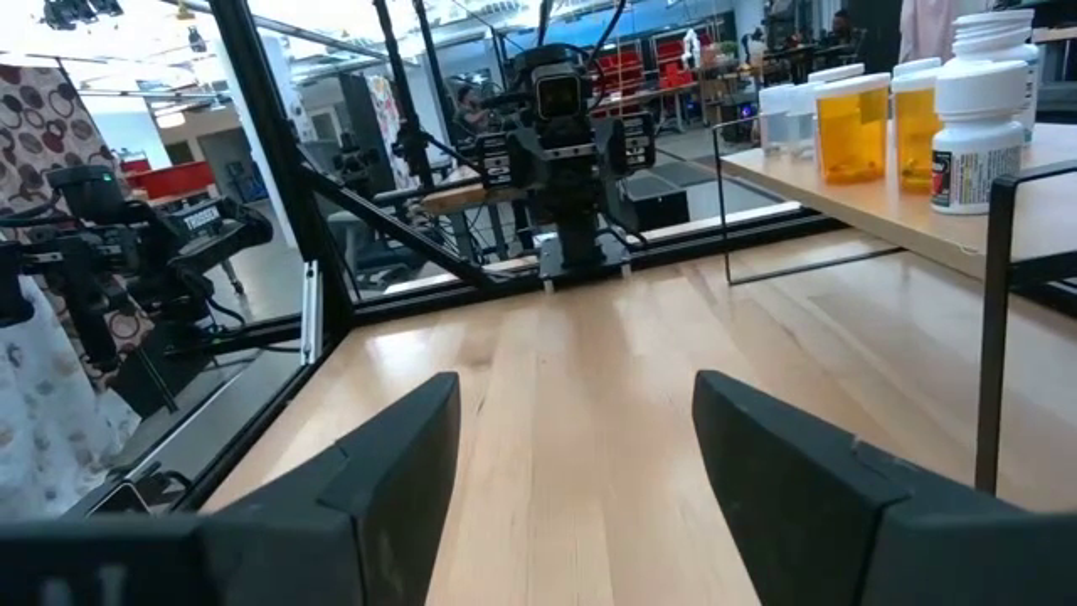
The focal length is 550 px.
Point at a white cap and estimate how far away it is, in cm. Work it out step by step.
Location: (978, 90)
Edge pixels: (979, 64), (982, 111)
Span in pixels = sqrt((982 - 979)**2 + (111 - 64)**2) = 47 px
Real span ~ 2.2 cm
Depth = focal length * real span / span in pixels = 550 * 2.2 / 47 = 25.7 cm
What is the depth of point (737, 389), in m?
0.10
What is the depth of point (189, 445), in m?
0.54
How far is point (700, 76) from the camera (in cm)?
382.4
